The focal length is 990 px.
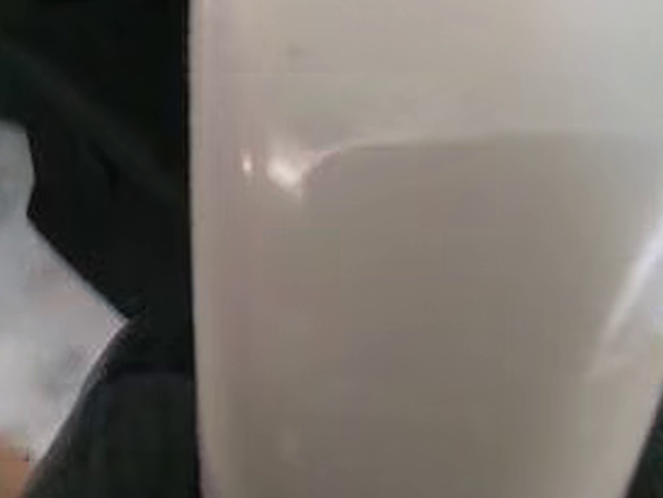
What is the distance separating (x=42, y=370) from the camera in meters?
0.954

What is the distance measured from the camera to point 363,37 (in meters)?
0.066

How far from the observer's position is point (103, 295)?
102.4 cm

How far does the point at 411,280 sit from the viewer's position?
67 millimetres

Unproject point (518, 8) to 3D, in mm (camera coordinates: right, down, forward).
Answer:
(11, -15, 65)

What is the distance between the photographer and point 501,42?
2.58 inches

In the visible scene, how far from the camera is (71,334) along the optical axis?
994 millimetres

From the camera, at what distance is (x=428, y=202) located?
0.216ft

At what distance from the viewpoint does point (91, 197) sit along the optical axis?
3.089ft

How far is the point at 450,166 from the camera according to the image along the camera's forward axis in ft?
0.215
